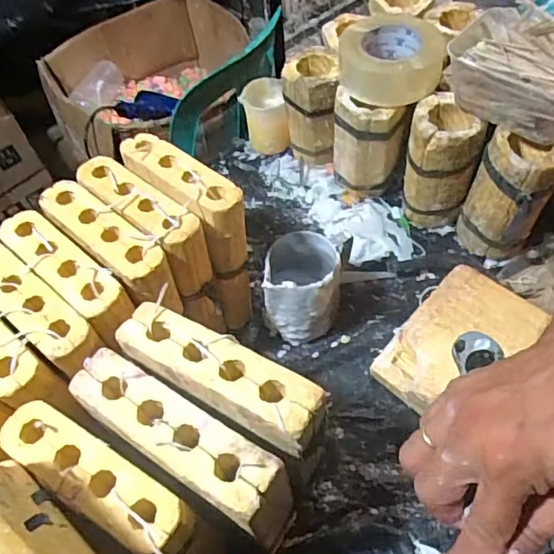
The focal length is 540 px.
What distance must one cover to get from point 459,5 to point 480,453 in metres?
0.718

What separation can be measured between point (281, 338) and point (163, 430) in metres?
0.272

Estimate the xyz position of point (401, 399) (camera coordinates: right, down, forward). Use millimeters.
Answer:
(141, 139, 601)

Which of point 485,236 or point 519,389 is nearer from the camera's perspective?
point 519,389

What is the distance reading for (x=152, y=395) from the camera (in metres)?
0.430

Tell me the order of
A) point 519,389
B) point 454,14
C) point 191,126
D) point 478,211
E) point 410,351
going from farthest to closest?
point 191,126, point 454,14, point 478,211, point 410,351, point 519,389

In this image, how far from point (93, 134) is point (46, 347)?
0.775 metres

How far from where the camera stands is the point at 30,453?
412 mm

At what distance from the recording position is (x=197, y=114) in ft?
3.737

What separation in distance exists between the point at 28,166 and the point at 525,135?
4.633 feet

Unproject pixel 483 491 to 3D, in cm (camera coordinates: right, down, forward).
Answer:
(10.2, 10.6, 25.8)

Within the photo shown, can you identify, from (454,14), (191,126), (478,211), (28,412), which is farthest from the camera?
(191,126)

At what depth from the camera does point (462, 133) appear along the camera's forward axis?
2.066 ft

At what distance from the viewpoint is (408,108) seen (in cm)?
67.5

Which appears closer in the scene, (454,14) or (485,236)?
(485,236)

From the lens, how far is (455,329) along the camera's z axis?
1.981 ft

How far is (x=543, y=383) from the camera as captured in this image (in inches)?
10.60

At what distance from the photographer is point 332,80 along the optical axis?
71.2 centimetres

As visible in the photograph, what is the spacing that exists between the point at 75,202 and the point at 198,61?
1054 millimetres

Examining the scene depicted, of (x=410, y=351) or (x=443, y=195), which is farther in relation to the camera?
(x=443, y=195)

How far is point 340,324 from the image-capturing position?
0.670 metres

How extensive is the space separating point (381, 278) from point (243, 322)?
18.9 cm

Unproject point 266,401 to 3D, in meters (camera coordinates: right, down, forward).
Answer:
(-0.008, 0.100, 0.431)
